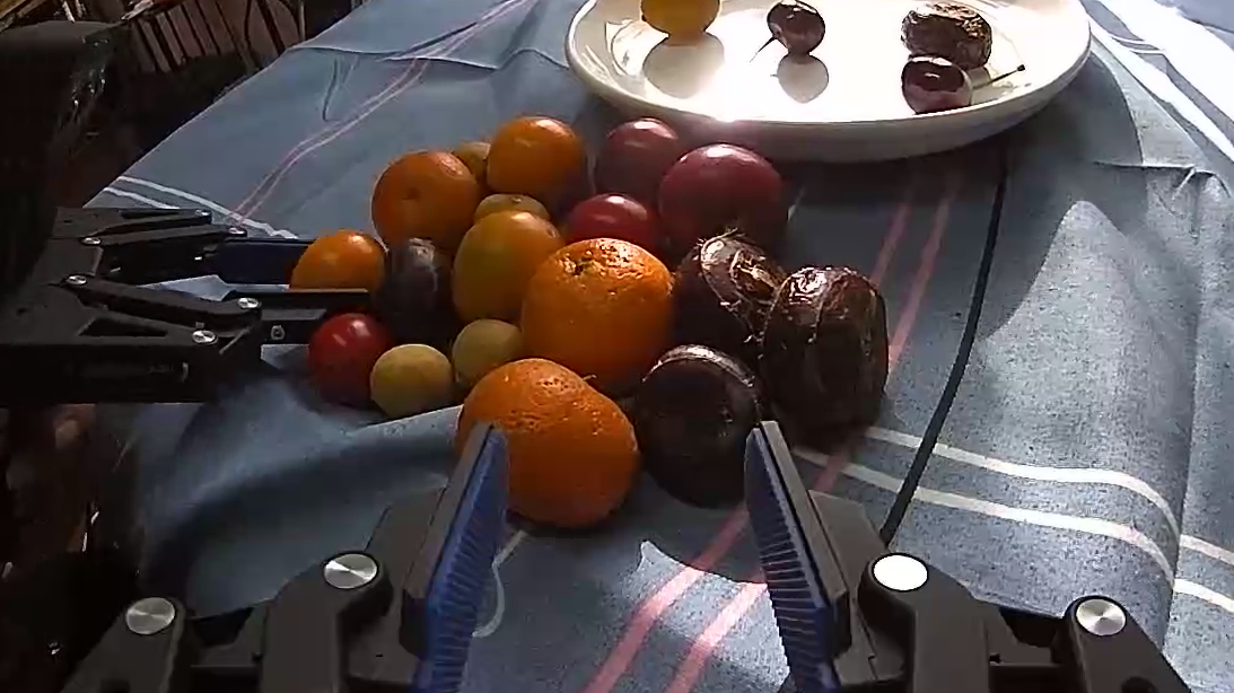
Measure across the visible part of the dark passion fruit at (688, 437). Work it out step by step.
True size: about 3.8 cm
Edge pixels: (672, 494), (715, 349)
Size in pixels = sqrt((715 - 672)^2 + (494 - 349)^2) = 151 px
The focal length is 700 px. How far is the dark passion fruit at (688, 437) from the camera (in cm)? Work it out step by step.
Depth = focal length * true size / size in pixels = 700 * 3.8 / 151 = 17.6 cm
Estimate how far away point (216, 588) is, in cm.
14.8
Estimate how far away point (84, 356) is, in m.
0.146
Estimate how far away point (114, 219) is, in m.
0.223
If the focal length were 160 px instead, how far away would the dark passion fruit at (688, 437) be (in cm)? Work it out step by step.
Depth = focal length * true size / size in pixels = 160 * 3.8 / 151 = 4.0 cm
